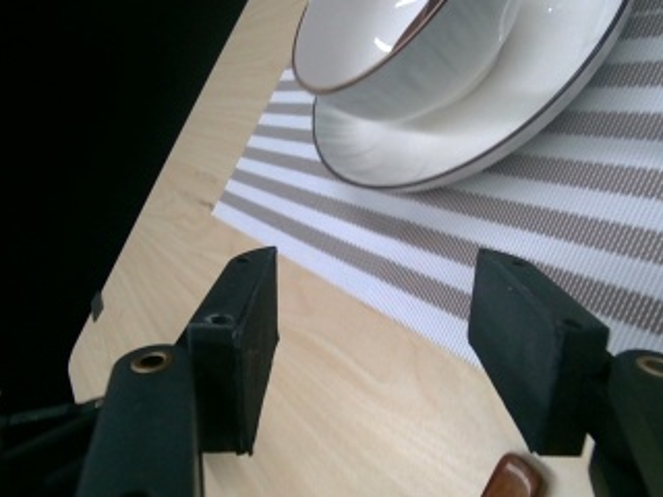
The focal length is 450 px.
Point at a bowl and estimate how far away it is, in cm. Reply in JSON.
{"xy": [394, 56], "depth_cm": 17.3}
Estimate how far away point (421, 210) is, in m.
0.235
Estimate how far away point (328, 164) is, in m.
0.251
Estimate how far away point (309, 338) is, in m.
0.262
